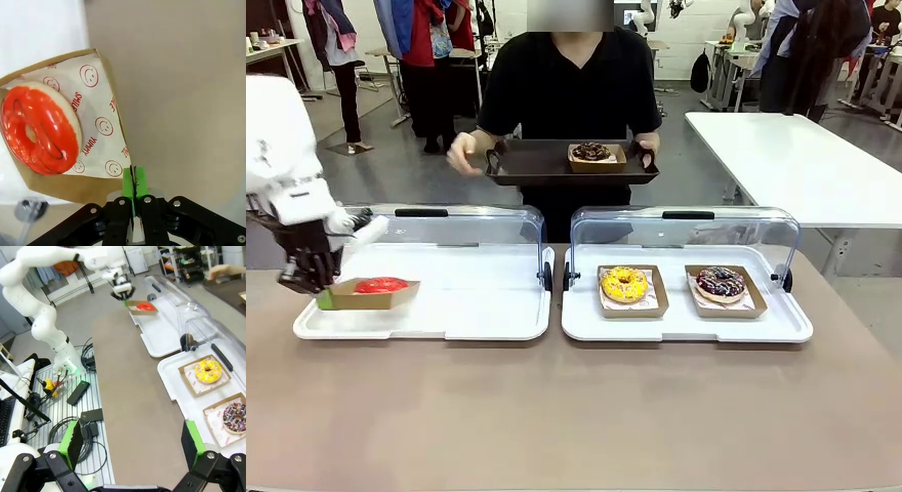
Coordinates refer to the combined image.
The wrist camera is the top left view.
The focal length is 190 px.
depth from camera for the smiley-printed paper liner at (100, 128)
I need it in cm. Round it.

16

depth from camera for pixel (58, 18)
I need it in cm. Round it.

19

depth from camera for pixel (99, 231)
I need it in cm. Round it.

10

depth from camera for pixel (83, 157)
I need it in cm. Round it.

18

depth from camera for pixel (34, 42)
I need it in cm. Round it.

20

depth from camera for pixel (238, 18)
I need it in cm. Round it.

21

